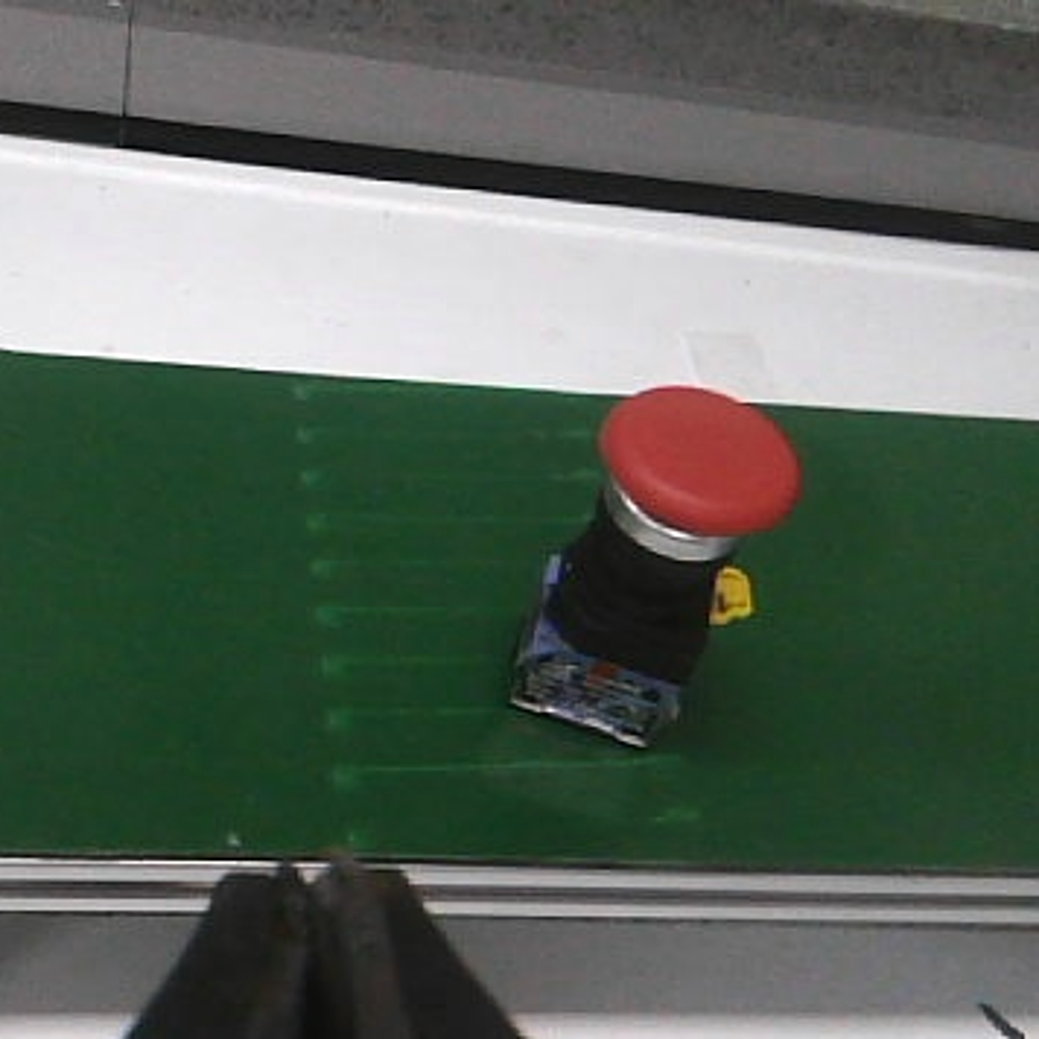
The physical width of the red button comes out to 3.9 cm.
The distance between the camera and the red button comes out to 28.3 cm.
